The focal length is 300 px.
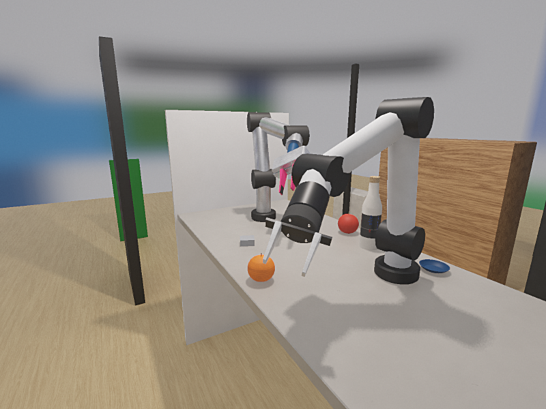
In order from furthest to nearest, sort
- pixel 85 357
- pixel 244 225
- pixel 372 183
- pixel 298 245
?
1. pixel 85 357
2. pixel 244 225
3. pixel 298 245
4. pixel 372 183

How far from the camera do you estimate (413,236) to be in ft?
2.292

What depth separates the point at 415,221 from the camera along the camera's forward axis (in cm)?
217.1

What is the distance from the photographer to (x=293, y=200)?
1.780ft

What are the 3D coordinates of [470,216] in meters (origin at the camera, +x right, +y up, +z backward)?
(1.228, -0.074, -1.835)

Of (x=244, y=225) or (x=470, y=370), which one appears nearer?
(x=470, y=370)

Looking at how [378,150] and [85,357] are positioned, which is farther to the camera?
[85,357]

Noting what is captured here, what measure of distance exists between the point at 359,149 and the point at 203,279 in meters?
1.109

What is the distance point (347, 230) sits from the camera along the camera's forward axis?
3.458 ft

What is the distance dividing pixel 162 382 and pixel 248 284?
89.4 cm

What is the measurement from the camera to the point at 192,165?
1.307 meters

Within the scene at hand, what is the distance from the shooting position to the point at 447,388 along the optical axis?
17.46 inches

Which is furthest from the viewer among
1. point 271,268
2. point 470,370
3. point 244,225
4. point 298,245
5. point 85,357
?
point 85,357

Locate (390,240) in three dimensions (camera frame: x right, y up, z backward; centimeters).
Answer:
(29.1, -9.1, -73.4)

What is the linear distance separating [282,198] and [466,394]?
1214 millimetres

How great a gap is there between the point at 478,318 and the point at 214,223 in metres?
0.901

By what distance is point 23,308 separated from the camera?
1.797 metres

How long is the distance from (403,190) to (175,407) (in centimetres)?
118.4

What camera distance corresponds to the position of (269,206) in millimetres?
1230

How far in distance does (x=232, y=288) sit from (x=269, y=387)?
1.619 feet

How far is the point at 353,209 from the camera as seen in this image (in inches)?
87.69

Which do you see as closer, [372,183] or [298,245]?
[372,183]

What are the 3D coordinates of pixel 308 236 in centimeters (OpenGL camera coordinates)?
(6.2, -5.5, -51.2)
